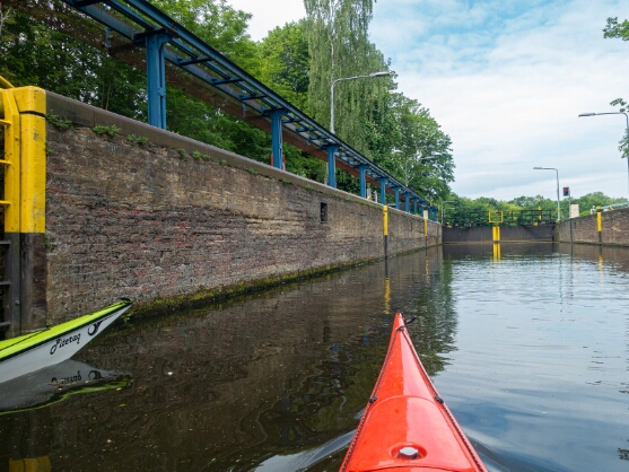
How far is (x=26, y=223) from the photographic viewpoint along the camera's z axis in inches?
198

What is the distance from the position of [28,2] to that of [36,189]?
620 centimetres

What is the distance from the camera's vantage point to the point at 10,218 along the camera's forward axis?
492cm

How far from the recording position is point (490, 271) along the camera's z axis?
14.1 metres

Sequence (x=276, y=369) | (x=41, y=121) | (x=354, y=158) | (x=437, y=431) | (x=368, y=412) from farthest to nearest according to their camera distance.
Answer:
(x=354, y=158) → (x=41, y=121) → (x=276, y=369) → (x=368, y=412) → (x=437, y=431)

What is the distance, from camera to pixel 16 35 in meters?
12.1

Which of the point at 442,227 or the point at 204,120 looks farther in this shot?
the point at 442,227

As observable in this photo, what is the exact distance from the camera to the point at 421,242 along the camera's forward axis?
34788mm

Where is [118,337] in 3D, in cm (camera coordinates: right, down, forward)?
(-257, 132, 569)

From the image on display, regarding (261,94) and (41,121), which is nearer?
(41,121)

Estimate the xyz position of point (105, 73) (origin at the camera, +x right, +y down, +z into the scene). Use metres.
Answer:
(-6.89, -5.35, 14.37)

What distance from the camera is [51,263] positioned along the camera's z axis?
5318 mm

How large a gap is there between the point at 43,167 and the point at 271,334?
3.49m

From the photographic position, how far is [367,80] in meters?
25.0

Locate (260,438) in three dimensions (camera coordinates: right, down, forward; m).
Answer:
(-0.35, 1.32, 2.83)

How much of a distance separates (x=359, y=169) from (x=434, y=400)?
20335mm

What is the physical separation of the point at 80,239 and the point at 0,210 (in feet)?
3.38

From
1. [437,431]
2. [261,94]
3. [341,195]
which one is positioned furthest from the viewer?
[341,195]

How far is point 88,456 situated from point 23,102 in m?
4.36

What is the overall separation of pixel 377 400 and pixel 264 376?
1898mm

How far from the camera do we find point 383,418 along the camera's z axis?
2.10 m

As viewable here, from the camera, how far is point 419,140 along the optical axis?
4107cm
